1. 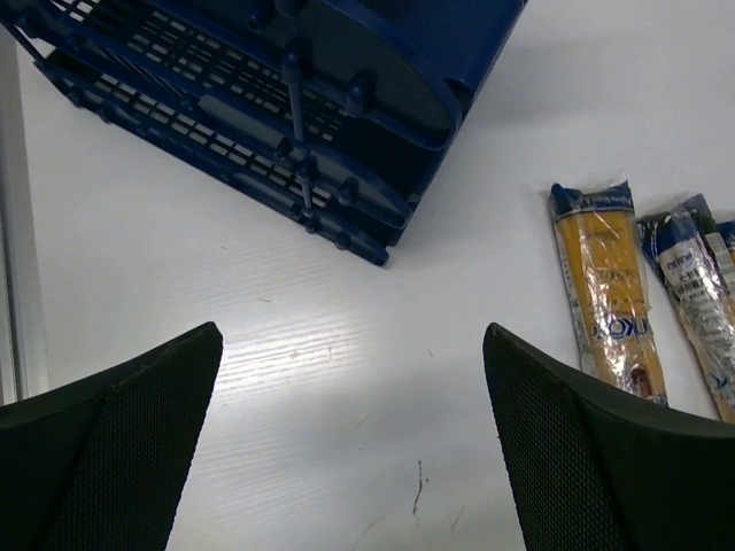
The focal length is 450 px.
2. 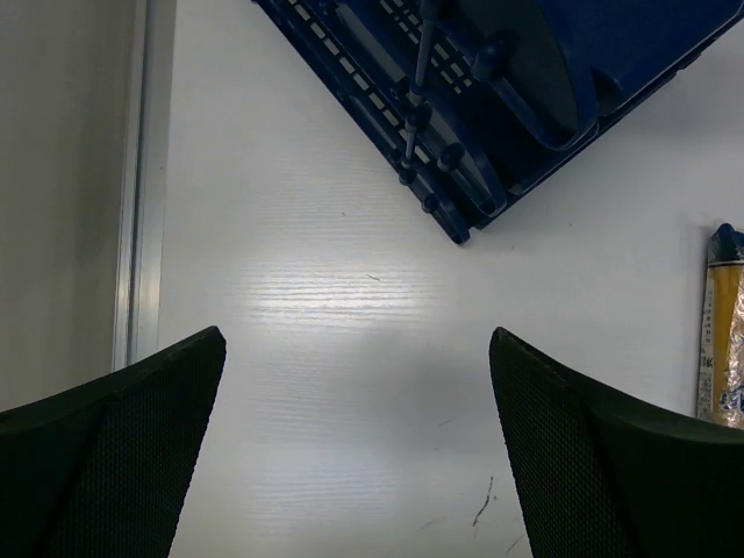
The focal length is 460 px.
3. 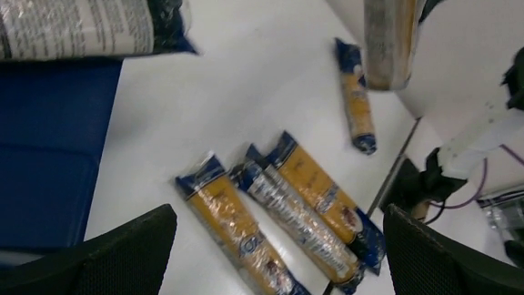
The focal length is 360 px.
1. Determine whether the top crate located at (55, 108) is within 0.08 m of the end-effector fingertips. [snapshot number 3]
no
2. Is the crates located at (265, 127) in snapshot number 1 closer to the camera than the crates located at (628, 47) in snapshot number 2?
no
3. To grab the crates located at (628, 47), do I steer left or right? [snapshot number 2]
right
